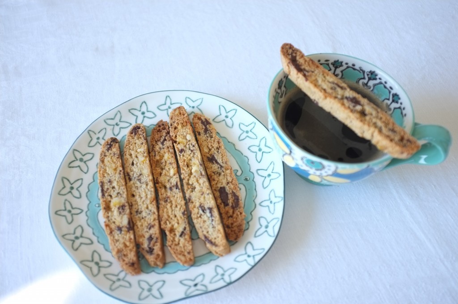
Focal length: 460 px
Given the black coffee at (324, 131) and the surface at (119, 90), the farther one from the lens is the surface at (119, 90).
The distance separating the black coffee at (324, 131) and the ceramic mug at (375, 88) is roughly 49 mm.
From the viewpoint, the surface at (18, 196) is farther than the mug handle at (429, 147) by approximately 50 mm.
Of the surface at (242, 157) and the surface at (170, 36), the one farther from the camera is the surface at (170, 36).
